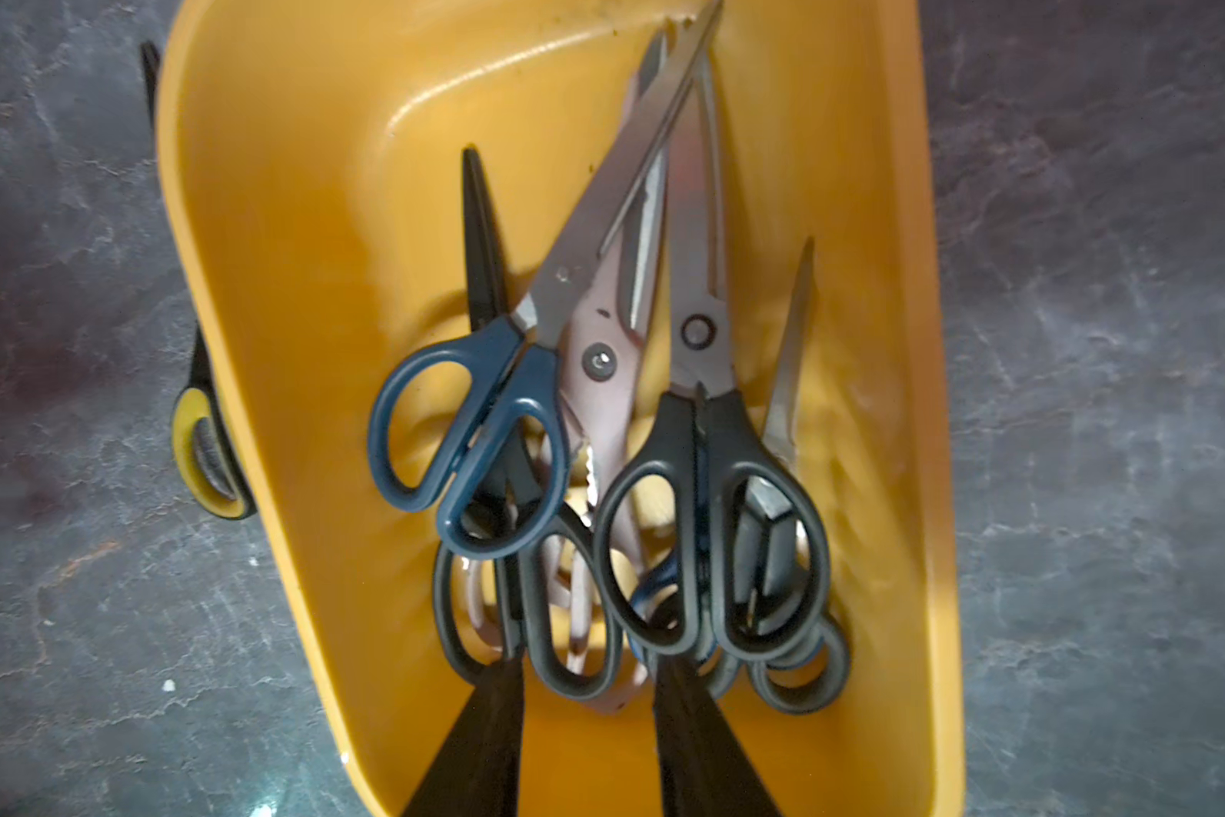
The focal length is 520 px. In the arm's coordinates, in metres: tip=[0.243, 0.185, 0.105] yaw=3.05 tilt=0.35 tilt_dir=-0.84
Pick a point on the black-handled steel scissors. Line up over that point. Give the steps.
Black-handled steel scissors: at (510, 493)
Going straight down, the gripper lands at: (651, 493)
Error right in the image ≈ -0.046 m
Error up in the image ≈ 0.001 m
Image right, in the arm's axes = (cos(yaw), sin(yaw)) = (cos(3.05), sin(3.05)) = (-0.996, 0.091)
Image up, in the arm's axes = (-sin(yaw), cos(yaw)) = (-0.091, -0.996)
Move = error right × image right + error up × image up = -0.046 × (-0.996, 0.091) + 0.001 × (-0.091, -0.996) = (0.046, -0.005) m
Goal = tip + move = (0.243, 0.185) + (0.046, -0.005) = (0.289, 0.180) m
Length of the move = √(0.046² + (-0.005)²) = 0.046 m
Lined up before the move (within 0.02 m)? 0.046 ≥ 0.02, so no
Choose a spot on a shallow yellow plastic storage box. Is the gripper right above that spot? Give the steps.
Shallow yellow plastic storage box: at (352, 57)
Going straight down, the gripper lands at: (651, 493)
Error right in the image ≈ -0.087 m
Error up in the image ≈ 0.126 m
Image right, in the arm's axes = (cos(yaw), sin(yaw)) = (cos(3.05), sin(3.05)) = (-0.996, 0.091)
Image up, in the arm's axes = (-sin(yaw), cos(yaw)) = (-0.091, -0.996)
Move = error right × image right + error up × image up = -0.087 × (-0.996, 0.091) + 0.126 × (-0.091, -0.996) = (0.075, -0.133) m
Goal = tip + move = (0.243, 0.185) + (0.075, -0.133) = (0.318, 0.052) m
Length of the move = √(0.075² + (-0.133)²) = 0.153 m
Lined up (within 0.02 m)? 0.153 ≥ 0.02, so no
